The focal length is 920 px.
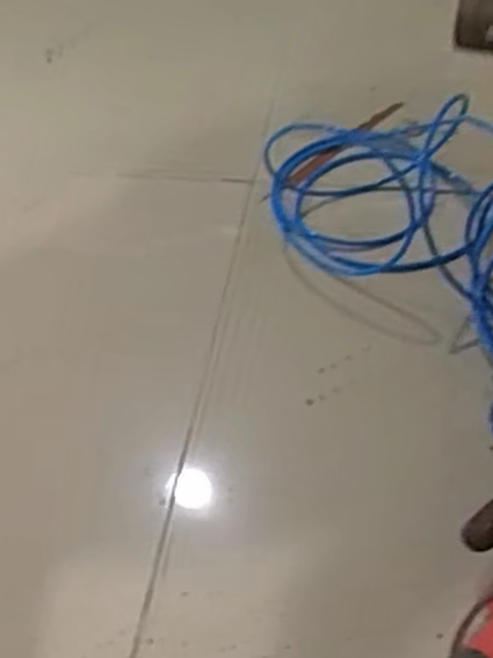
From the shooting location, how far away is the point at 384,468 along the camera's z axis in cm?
106.6

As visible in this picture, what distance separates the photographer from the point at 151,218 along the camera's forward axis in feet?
4.66

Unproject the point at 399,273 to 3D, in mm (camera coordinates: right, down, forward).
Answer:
(201, -72, 1225)

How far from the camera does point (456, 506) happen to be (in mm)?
1016

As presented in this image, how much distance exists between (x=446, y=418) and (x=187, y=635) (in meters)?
0.40

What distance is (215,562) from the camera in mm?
997

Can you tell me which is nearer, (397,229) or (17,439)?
(17,439)

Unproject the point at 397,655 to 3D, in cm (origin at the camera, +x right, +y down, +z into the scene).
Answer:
(15.4, 33.1, 91.3)

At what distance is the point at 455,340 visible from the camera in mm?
1148

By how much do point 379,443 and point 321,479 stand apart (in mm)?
84

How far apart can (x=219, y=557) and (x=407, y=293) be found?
1.420 ft

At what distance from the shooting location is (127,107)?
1879mm

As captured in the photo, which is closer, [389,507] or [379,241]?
[389,507]

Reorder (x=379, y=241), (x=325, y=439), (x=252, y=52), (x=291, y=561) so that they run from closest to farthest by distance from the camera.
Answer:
1. (x=291, y=561)
2. (x=325, y=439)
3. (x=379, y=241)
4. (x=252, y=52)

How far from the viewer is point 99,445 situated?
43.31 inches

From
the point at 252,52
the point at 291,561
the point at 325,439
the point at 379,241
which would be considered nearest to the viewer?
the point at 291,561

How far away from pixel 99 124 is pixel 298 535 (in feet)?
3.96

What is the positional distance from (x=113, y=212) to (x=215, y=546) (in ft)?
2.05

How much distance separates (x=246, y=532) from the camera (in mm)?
1025

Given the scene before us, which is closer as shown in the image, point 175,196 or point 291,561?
point 291,561

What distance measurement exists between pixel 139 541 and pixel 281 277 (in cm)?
43.7

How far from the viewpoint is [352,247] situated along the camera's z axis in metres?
1.30

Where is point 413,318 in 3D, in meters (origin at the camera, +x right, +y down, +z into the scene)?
(0.212, -0.012, 1.178)
